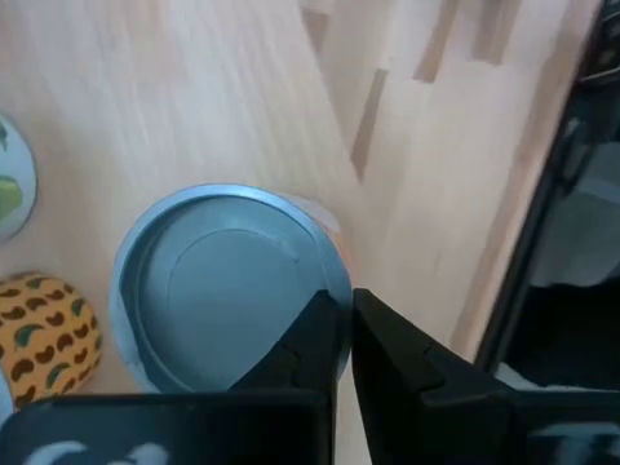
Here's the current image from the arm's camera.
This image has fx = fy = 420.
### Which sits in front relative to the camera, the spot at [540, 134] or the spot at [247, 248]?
the spot at [247, 248]

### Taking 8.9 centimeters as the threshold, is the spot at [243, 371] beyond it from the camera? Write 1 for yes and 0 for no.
1

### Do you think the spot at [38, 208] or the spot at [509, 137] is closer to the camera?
the spot at [38, 208]

